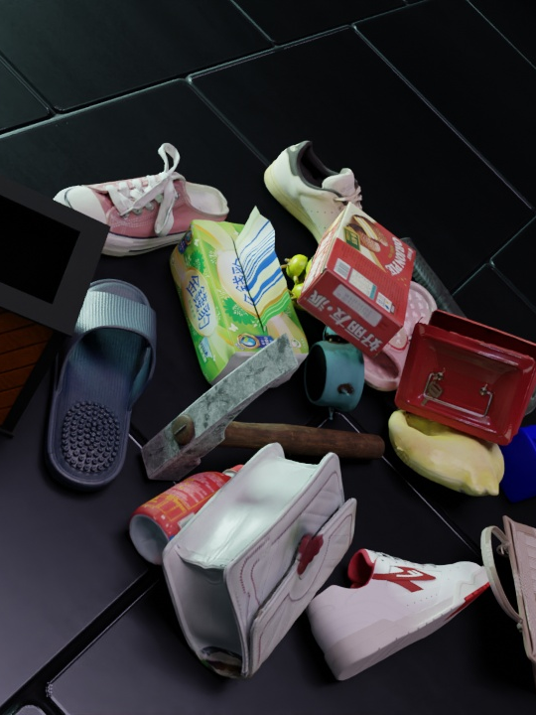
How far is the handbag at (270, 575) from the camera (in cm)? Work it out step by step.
Edges: (336, 455), (188, 646)
Physical size across the view ≈ 22.9 cm
Size in pixels = √((336 - 188)² + (646 - 455)²) = 242 px
Focal length ≈ 910 px
Distance = focal length × physical size / size in pixels = 910 × 22.9 / 242 = 86.1 cm
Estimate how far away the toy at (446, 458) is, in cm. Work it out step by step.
Edges: (388, 434), (503, 477)
Physical size across the view ≈ 15.1 cm
Size in pixels = √((503 - 388)² + (477 - 434)²) = 123 px
Distance = focal length × physical size / size in pixels = 910 × 15.1 / 123 = 111.7 cm
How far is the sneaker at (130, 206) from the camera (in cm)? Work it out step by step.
Edges: (53, 199), (228, 211)
Physical size across the view ≈ 20.7 cm
Size in pixels = √((228 - 53)² + (211 - 199)²) = 175 px
Distance = focal length × physical size / size in pixels = 910 × 20.7 / 175 = 107.6 cm
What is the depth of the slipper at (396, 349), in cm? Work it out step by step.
Edges: (422, 286), (371, 387)
Physical size across the view ≈ 15.1 cm
Size in pixels = √((422 - 371)² + (387 - 286)²) = 113 px
Distance = focal length × physical size / size in pixels = 910 × 15.1 / 113 = 121.6 cm
